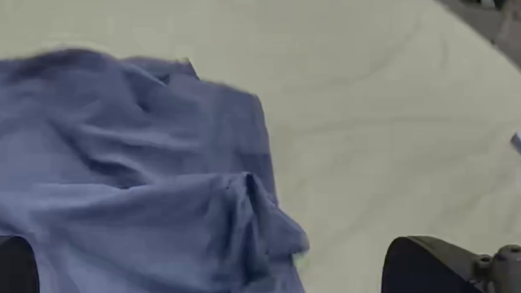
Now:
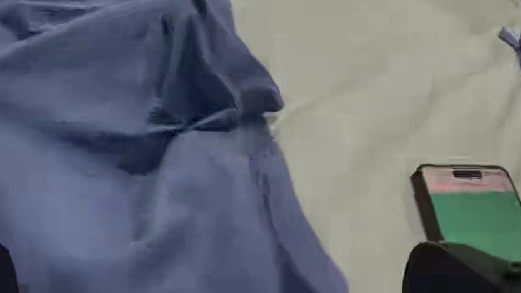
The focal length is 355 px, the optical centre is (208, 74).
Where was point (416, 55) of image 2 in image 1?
[429, 179]
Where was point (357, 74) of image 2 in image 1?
[374, 205]
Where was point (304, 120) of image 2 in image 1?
[326, 258]
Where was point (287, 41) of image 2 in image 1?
[317, 170]
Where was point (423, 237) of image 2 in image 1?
out of view
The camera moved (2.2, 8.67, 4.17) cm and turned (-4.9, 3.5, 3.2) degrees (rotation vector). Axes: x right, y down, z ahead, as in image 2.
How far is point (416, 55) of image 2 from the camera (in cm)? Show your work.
Same point in image 1: (429, 179)
Lens distortion: too large to triangulate
Estimated depth ~ 29.6 cm
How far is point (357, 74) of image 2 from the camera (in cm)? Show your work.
Same point in image 1: (374, 205)
Lens distortion: too large to triangulate
Estimated depth ~ 26.6 cm
